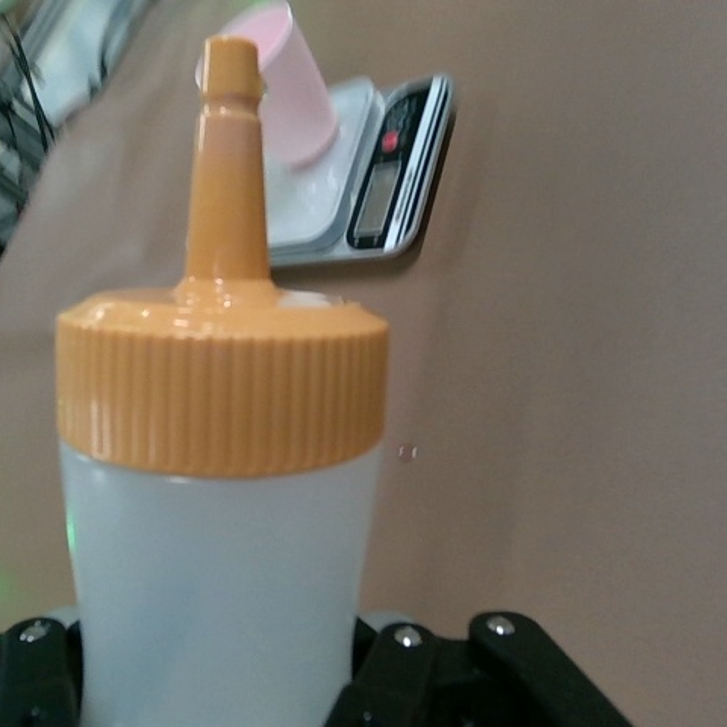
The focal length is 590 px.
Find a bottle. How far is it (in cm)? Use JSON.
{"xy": [220, 397], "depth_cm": 7.0}
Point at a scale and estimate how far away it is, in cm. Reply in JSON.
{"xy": [352, 205], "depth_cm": 40.0}
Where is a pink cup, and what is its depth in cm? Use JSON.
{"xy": [297, 114], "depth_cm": 39.6}
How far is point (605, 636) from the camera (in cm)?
23.6
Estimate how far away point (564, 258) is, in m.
0.318
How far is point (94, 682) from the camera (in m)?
0.095
